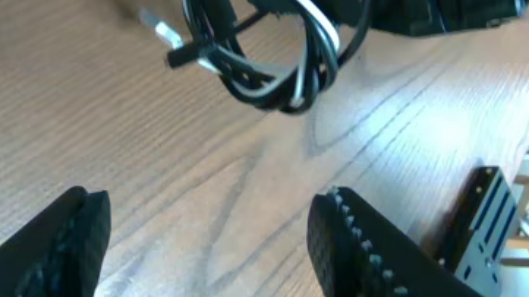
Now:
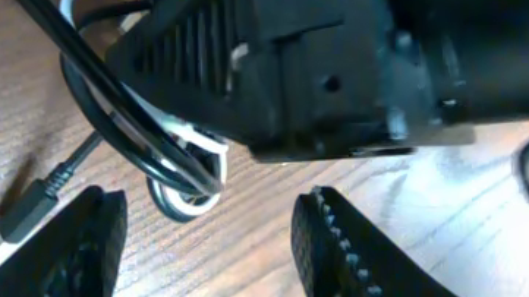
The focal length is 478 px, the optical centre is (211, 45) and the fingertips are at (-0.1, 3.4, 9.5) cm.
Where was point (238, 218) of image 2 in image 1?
[197, 130]
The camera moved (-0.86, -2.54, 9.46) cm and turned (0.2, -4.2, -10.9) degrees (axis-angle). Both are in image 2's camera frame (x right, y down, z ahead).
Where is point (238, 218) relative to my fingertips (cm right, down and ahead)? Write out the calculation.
In image 1: (197, 130)
Lens distortion: small
With the camera's turn undone = (197, 130) rotated by (-0.2, 4.2, 10.9) degrees = (216, 131)
Disparity in y = 131 - 218 = -87 px
Pixels from centre = 131 - 45 = 86 px
Depth = (focal length * move down - pixels from centre * move ahead) / disparity = (478 * (-2.54) - 86 * 9.46) / (-87) = (-1214.12 - 813.56) / (-87) = -2027.68 / (-87) = 23.3 cm
Right of the camera = (x - centre x) * depth / focal length = (238 - 211) * 23.3 / 478 = 1.3 cm
Down from the camera = (y - centre y) * depth / focal length = (218 - 45) * 23.3 / 478 = 8.4 cm
Offset = (right, down, depth) - fingertips = (1.3, 8.4, 23.3) - (-0.1, 3.4, 9.5) = (1.4, 5.0, 13.8) cm
Would the fingertips close on that exact spot? no
